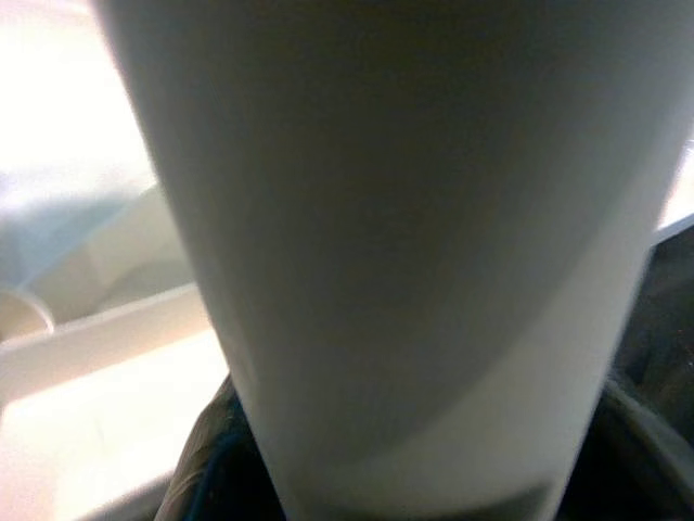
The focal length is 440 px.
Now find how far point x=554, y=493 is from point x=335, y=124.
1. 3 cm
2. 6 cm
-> 2. 6 cm
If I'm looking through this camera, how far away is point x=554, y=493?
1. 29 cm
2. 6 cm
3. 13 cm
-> 2. 6 cm
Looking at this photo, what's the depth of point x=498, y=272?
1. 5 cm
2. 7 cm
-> 1. 5 cm
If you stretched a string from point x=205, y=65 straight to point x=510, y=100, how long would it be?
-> 3 cm
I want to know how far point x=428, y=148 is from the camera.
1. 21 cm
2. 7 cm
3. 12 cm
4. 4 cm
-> 4. 4 cm
